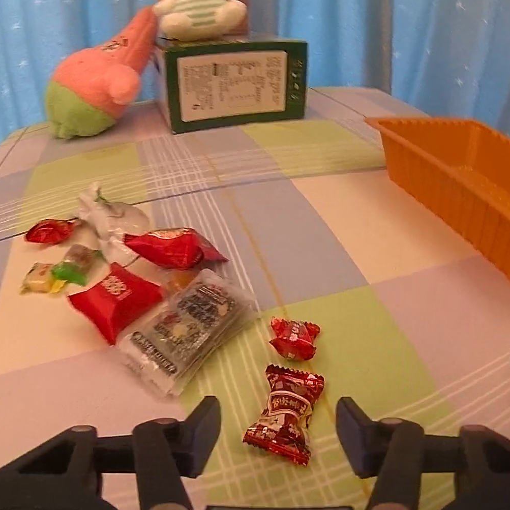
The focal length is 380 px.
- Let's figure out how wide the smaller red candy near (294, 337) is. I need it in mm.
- about 24 mm
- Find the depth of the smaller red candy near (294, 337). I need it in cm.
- about 22 cm
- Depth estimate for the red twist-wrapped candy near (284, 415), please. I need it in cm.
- about 19 cm
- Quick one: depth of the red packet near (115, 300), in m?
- about 0.22 m
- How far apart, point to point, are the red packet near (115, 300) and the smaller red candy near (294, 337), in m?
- about 0.11 m
